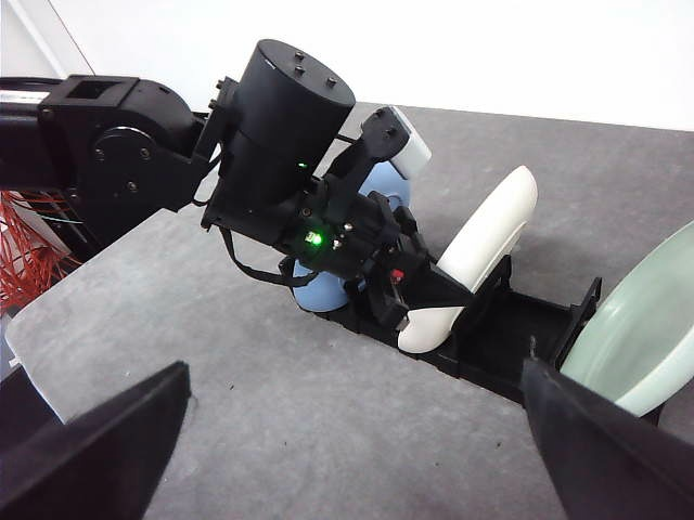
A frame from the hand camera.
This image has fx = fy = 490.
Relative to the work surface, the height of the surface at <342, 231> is 221 millimetres.
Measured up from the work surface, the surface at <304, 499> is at 0 millimetres.
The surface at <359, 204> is 228 millimetres above the work surface.
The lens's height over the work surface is 420 millimetres.
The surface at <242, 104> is 324 millimetres above the work surface.
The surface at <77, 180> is 317 millimetres above the work surface.
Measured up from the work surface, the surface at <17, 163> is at 338 millimetres.
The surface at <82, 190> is 310 millimetres above the work surface.
